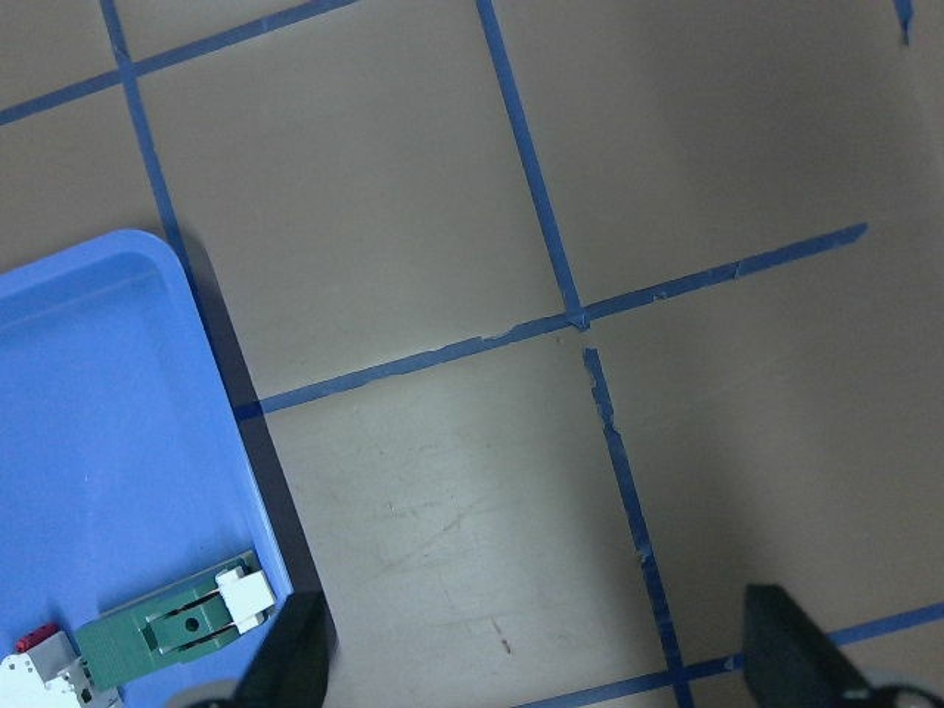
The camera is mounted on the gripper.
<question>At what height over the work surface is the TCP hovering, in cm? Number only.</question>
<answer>28.1</answer>
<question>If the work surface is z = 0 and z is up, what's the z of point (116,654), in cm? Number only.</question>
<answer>3.5</answer>
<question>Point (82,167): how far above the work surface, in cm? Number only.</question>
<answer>0.0</answer>
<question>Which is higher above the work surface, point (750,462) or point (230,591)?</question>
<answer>point (230,591)</answer>
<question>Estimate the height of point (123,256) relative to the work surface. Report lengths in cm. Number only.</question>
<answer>2.7</answer>
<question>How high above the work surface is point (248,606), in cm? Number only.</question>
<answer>4.1</answer>
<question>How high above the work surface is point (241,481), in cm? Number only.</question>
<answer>3.0</answer>
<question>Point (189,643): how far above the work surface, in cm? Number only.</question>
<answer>4.1</answer>
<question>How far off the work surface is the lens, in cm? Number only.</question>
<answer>44.0</answer>
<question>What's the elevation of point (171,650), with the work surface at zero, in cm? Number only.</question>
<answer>3.9</answer>
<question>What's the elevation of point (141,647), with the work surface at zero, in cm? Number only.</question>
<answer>3.7</answer>
